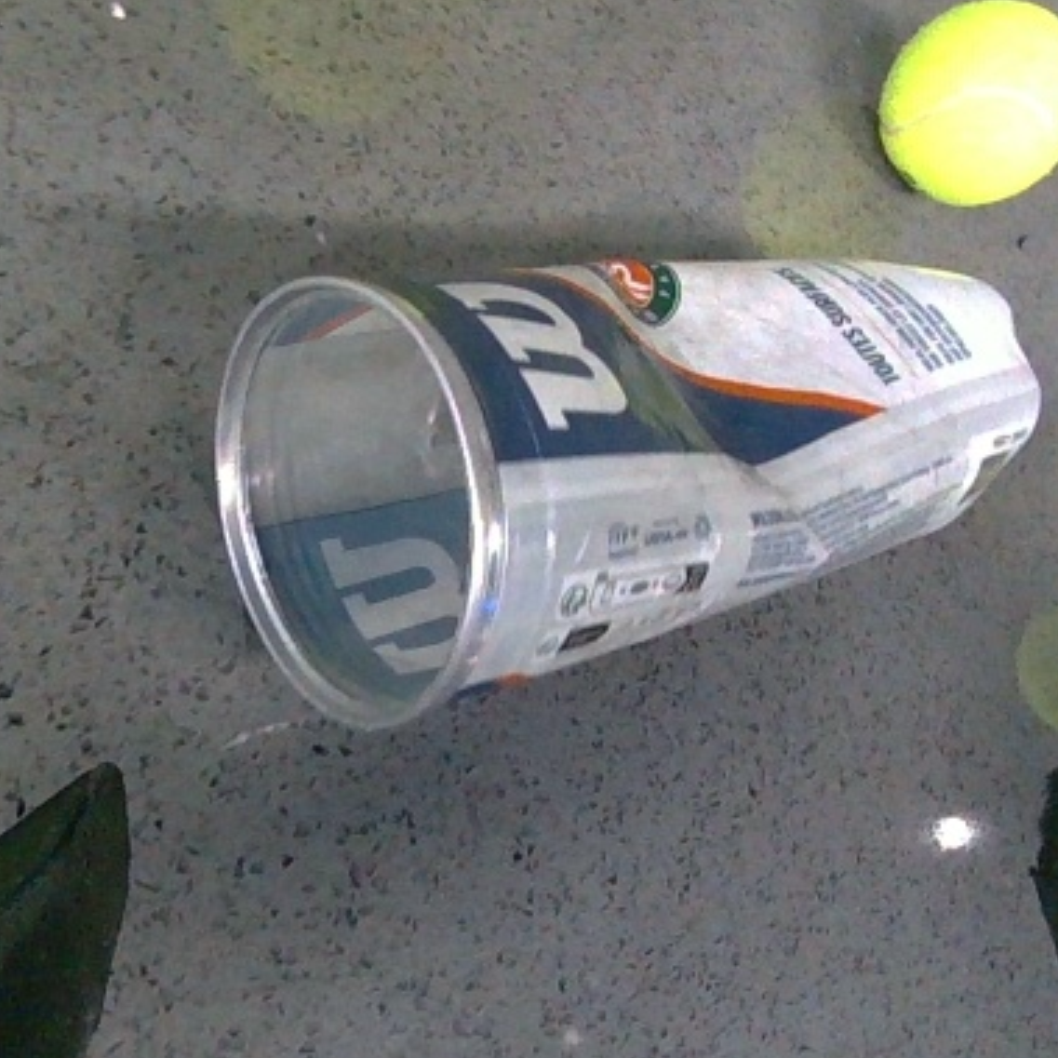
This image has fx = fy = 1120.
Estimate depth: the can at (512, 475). Estimated at 161 mm.
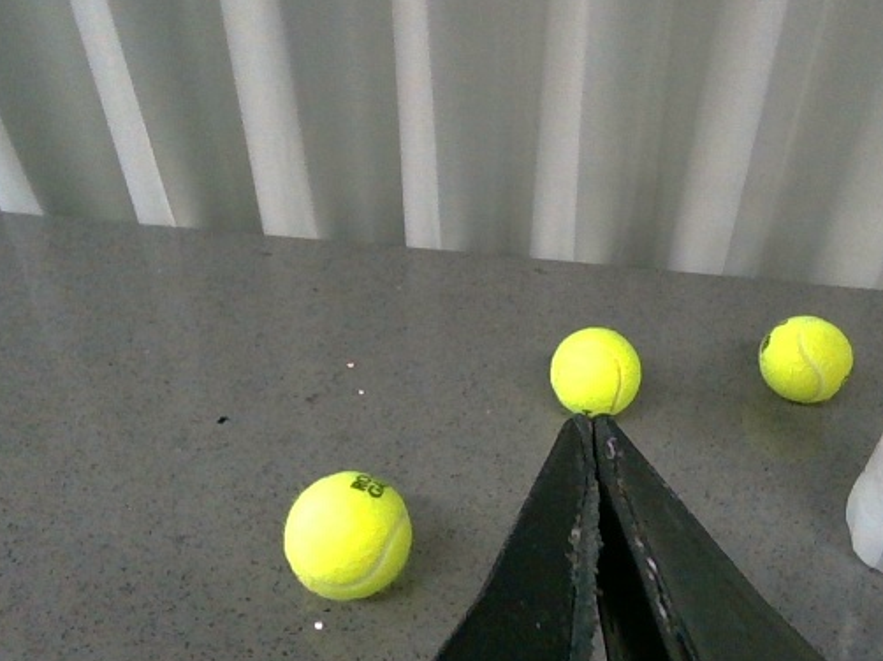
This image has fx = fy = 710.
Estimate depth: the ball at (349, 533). Estimated at 353 mm.
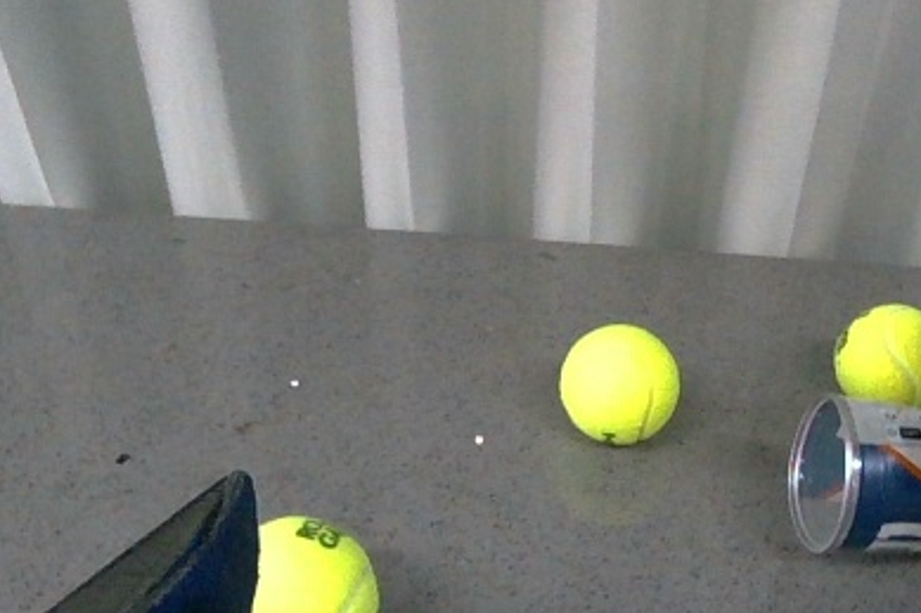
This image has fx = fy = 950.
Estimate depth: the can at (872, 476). Estimated at 396 mm.
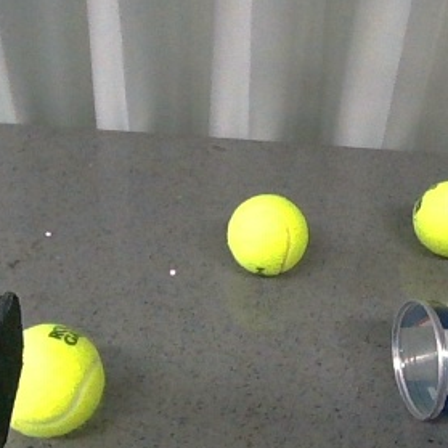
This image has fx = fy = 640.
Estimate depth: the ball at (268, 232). Estimated at 507 mm.
